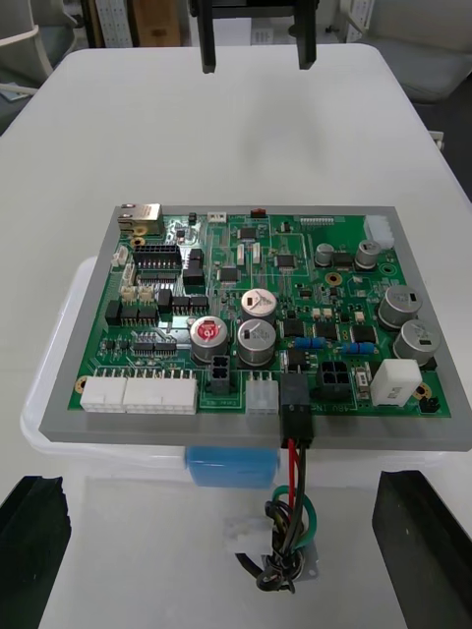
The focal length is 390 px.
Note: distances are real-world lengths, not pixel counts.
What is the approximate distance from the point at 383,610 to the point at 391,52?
191.3 cm

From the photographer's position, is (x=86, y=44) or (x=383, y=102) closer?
(x=383, y=102)

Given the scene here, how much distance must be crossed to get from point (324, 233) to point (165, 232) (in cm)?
10.1

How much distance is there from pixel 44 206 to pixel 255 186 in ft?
0.959

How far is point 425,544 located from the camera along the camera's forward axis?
3.23 inches

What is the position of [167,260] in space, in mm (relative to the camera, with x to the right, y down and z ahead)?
(-39, -31, 229)

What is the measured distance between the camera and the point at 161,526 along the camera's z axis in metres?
0.283

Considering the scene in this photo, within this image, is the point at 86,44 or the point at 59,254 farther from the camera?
the point at 86,44

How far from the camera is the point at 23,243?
48.3 centimetres

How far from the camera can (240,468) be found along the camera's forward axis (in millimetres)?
208

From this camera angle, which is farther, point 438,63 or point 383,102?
point 438,63

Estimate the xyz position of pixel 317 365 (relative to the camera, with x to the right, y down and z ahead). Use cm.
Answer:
(4.1, 2.5, 18.6)

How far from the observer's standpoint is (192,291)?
217 mm

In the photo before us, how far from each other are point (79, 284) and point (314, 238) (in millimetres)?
170

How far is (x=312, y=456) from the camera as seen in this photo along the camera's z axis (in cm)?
20.0

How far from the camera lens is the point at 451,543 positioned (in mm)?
78

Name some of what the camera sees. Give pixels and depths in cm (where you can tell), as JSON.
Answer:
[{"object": "wire harness", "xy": [289, 511]}, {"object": "wires", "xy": [291, 472]}, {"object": "metal socket", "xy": [311, 567], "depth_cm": 23.5}]

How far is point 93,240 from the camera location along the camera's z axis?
1.590 ft
